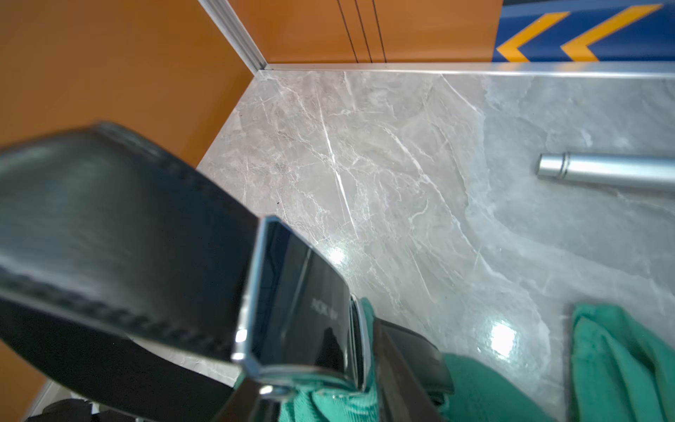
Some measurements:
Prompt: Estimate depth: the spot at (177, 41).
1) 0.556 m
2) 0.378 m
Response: 1

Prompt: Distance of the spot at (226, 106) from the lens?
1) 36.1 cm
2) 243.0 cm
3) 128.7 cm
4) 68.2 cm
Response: 4

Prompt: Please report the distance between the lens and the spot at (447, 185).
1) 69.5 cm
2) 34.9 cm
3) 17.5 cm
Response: 2

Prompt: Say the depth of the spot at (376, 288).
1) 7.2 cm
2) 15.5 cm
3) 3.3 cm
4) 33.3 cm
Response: 4

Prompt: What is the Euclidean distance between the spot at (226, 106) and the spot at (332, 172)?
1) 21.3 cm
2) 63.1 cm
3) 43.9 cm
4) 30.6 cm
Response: 3

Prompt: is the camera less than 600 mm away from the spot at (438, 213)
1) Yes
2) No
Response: 1

